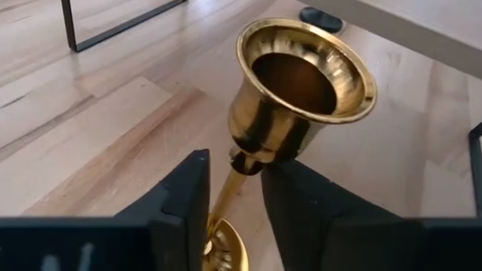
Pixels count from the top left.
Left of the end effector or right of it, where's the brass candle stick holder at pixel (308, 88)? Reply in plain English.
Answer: For the brass candle stick holder at pixel (308, 88), it's right.
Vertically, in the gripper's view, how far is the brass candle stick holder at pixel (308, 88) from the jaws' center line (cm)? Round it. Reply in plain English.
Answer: It's 3 cm up.
